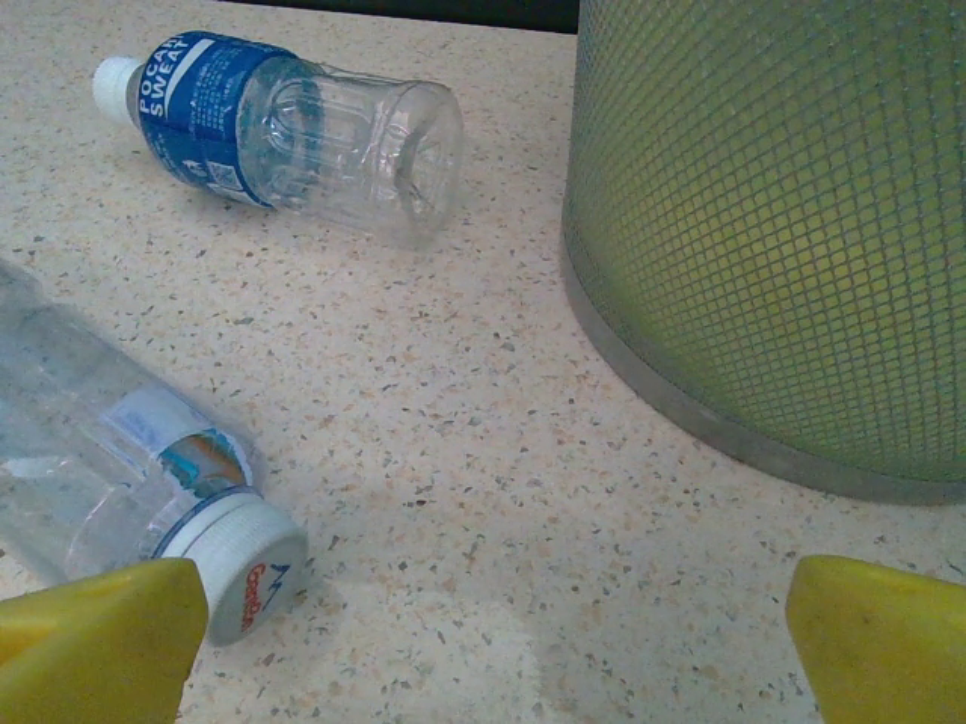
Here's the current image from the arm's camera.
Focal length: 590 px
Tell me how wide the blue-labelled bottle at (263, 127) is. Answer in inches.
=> I'd put it at 2.4 inches.
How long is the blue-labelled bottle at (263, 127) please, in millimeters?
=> That's around 162 millimeters.
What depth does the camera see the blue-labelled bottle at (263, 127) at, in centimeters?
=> About 22.4 centimeters.
